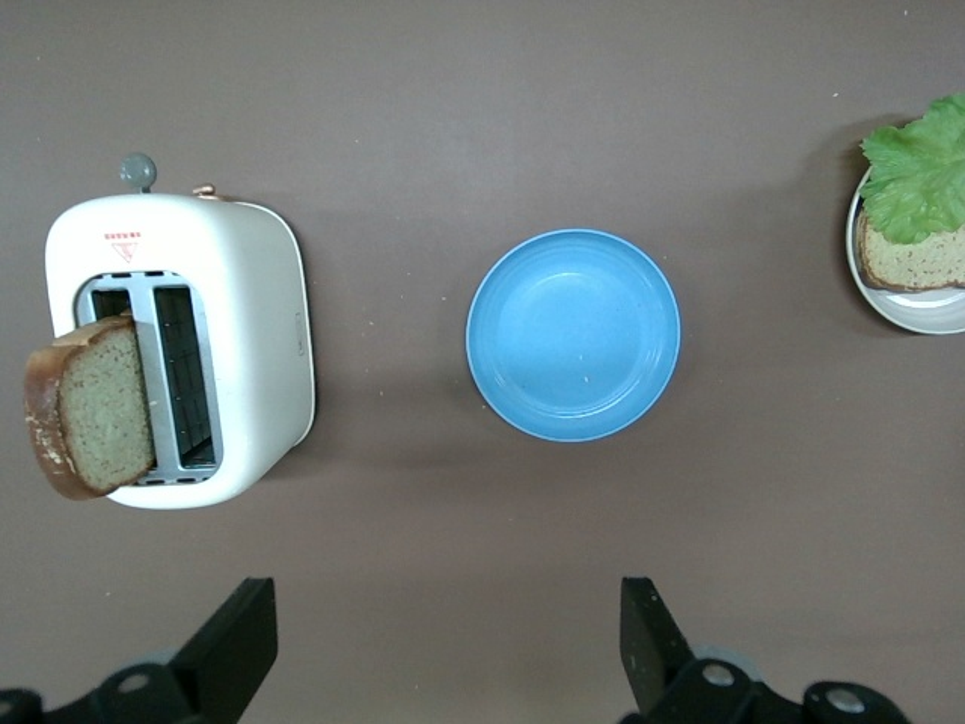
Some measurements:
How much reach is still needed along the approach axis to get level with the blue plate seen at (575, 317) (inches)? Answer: The blue plate seen at (575, 317) is 15.6 inches ahead.
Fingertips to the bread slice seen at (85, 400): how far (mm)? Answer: I'd put it at 303 millimeters.
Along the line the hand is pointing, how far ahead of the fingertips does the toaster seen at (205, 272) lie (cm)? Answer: About 23.3 centimeters, forward only.
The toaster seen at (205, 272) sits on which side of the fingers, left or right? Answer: Left, no doubt.
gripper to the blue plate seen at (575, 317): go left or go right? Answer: The blue plate seen at (575, 317)? right.
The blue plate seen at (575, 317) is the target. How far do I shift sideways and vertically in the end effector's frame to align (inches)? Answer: The sideways and vertical offset from the gripper's axis to the blue plate seen at (575, 317) is 3.6 inches to the right and 3.0 inches up.
